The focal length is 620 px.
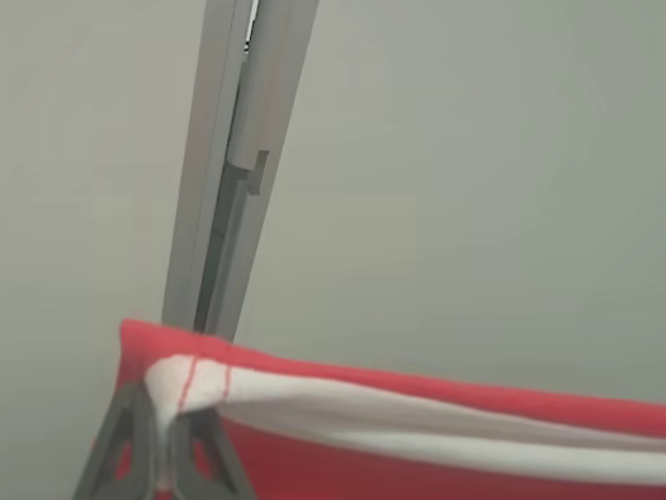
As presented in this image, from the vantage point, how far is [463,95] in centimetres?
50.4

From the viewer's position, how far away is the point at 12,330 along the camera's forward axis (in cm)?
40.8

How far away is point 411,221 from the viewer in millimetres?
525

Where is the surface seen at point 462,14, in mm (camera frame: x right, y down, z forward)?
(81, -155, 479)

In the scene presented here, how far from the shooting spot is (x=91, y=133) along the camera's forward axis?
0.39 meters

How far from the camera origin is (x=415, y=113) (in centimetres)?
49.2

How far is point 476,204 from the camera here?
0.55 meters

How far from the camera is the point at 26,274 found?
0.40 metres

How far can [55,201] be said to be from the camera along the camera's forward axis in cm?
39.1

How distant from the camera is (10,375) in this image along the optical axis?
0.42 meters

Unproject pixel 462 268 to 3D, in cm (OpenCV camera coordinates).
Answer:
(10.3, 1.8, 56.4)

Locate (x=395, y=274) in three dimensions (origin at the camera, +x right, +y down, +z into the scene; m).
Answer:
(0.048, 0.021, 0.540)
